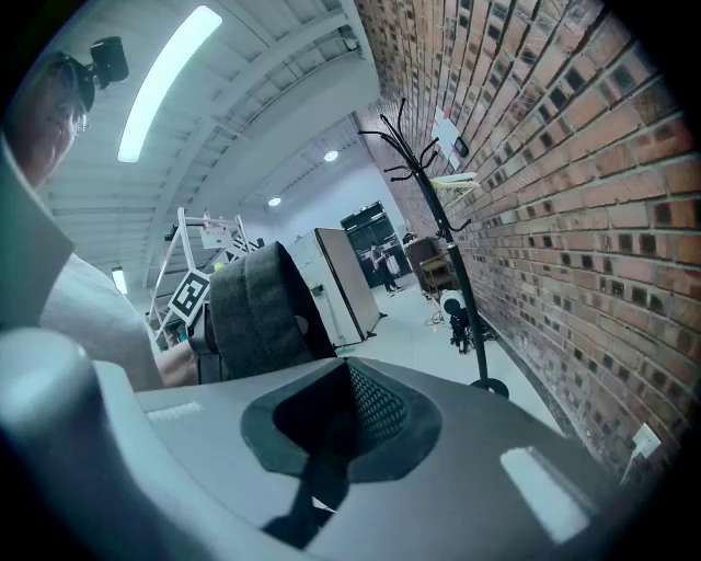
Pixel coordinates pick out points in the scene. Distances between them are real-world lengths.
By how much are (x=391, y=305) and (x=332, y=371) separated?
360.8 centimetres

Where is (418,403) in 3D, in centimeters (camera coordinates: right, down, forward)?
(2.8, 5.2, 5.6)

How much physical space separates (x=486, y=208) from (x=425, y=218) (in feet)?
5.878

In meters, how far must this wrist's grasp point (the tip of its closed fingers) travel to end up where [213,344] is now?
0.154

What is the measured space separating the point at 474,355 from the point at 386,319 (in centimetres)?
180.8

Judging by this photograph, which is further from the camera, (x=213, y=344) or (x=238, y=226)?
(x=238, y=226)

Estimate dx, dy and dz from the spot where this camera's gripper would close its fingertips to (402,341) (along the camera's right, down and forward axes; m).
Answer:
(0.649, 0.743, 1.857)

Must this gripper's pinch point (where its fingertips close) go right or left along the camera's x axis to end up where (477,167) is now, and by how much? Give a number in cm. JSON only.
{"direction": "right", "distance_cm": 63.3}

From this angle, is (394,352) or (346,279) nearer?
(394,352)

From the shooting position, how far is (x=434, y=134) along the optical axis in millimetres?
808

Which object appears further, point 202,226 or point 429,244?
point 429,244

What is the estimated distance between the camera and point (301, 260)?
2.451 m

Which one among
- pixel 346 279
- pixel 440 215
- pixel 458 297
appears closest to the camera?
pixel 440 215

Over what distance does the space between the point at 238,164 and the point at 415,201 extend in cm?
257.9

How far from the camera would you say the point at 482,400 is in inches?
1.91

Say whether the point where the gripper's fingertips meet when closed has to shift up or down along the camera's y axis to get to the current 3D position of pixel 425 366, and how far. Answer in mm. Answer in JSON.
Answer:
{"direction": "down", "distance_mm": 760}

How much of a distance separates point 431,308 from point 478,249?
1655 millimetres

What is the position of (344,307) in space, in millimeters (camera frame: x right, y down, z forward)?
(-101, 419, 2349)

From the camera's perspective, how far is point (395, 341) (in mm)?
2040

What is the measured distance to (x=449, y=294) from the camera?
166.4cm

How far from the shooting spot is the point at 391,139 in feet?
2.113

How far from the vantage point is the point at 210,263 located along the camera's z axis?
171.6 cm

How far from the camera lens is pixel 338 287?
2.345 m

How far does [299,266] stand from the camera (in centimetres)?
248.4

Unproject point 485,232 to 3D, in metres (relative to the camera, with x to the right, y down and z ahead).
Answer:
(0.834, -0.282, 0.845)

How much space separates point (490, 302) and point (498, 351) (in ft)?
1.348

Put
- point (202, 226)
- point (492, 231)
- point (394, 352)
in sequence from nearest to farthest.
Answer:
point (492, 231), point (202, 226), point (394, 352)
